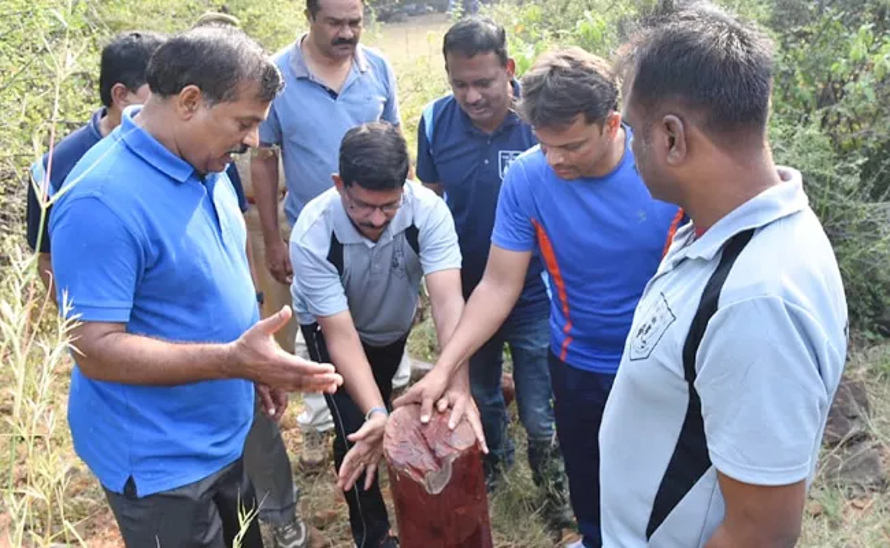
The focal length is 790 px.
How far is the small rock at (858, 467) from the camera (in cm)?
356.9
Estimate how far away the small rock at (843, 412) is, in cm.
383.6
